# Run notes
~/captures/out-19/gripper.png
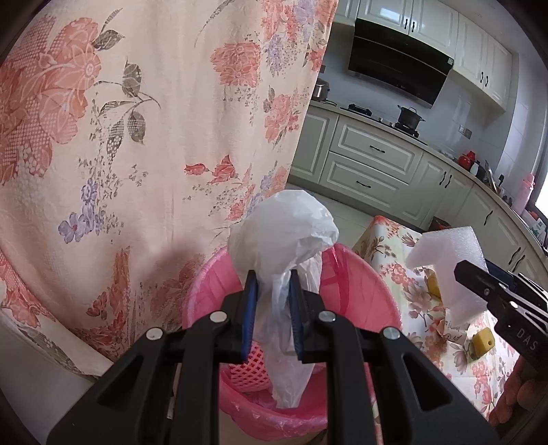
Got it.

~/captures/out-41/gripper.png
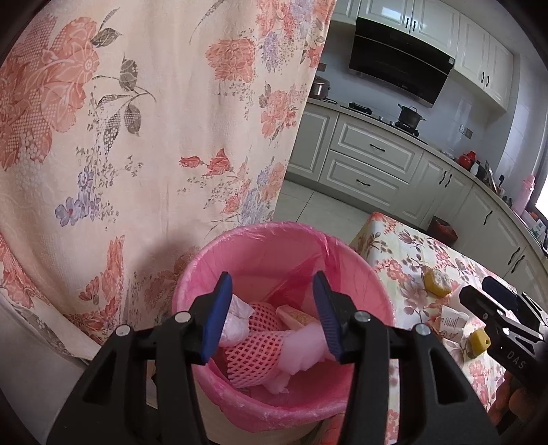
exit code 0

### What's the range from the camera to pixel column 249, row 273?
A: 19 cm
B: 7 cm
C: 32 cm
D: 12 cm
C: 32 cm

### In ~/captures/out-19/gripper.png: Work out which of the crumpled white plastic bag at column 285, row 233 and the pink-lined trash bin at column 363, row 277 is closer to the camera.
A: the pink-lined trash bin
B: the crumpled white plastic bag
B: the crumpled white plastic bag

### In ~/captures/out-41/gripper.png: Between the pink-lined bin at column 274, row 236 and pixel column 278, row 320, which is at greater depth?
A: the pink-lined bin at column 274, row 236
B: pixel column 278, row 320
B: pixel column 278, row 320

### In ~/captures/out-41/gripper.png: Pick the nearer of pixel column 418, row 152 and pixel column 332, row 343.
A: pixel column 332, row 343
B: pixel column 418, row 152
A: pixel column 332, row 343

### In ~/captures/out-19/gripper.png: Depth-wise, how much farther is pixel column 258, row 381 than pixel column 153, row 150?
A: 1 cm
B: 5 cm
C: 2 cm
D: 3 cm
B: 5 cm

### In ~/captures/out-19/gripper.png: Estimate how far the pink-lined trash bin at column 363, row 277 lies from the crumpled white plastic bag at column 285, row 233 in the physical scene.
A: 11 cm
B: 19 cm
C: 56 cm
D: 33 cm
B: 19 cm

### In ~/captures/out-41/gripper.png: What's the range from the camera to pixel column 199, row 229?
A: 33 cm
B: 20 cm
A: 33 cm

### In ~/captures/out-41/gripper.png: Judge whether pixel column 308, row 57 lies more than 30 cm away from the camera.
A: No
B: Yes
B: Yes

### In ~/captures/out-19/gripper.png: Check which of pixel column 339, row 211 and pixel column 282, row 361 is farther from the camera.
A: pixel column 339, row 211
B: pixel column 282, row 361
A: pixel column 339, row 211

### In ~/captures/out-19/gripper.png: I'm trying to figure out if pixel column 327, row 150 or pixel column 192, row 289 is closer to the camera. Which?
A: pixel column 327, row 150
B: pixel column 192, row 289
B: pixel column 192, row 289

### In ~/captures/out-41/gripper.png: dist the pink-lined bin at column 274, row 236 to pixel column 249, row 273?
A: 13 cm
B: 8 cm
B: 8 cm

